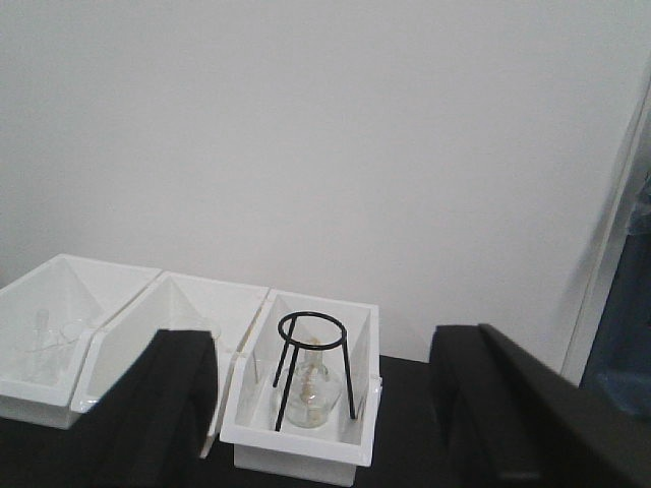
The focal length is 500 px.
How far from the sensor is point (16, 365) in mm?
631

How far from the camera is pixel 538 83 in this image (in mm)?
654

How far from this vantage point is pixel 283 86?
27.23 inches

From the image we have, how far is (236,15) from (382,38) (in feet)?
0.644

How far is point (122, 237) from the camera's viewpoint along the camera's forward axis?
78.8 cm

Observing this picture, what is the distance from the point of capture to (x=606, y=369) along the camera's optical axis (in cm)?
72.0

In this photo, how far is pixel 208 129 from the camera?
0.722 metres

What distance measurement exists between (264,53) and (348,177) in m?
0.203

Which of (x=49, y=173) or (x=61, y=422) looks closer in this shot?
(x=61, y=422)

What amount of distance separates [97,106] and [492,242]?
60.1cm

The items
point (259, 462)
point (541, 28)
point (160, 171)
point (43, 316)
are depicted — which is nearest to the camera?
point (259, 462)

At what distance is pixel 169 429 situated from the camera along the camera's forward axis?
0.078 m

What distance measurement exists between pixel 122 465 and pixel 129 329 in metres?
0.587

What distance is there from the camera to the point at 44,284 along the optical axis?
2.260ft

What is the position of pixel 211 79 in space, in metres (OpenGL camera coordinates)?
(-0.158, 0.208, -0.700)

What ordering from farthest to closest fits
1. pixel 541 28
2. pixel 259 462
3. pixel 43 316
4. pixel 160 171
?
pixel 160 171 > pixel 43 316 > pixel 541 28 > pixel 259 462

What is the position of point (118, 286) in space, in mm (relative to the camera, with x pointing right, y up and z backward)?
(-302, -83, -739)

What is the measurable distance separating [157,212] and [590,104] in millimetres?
623

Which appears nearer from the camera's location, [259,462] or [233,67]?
[259,462]

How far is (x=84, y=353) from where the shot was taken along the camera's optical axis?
0.551 metres

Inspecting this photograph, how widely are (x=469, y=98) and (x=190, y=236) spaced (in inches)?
17.75

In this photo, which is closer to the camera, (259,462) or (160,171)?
(259,462)

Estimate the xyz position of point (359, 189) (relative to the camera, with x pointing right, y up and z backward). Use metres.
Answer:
(0.049, 0.057, -0.721)
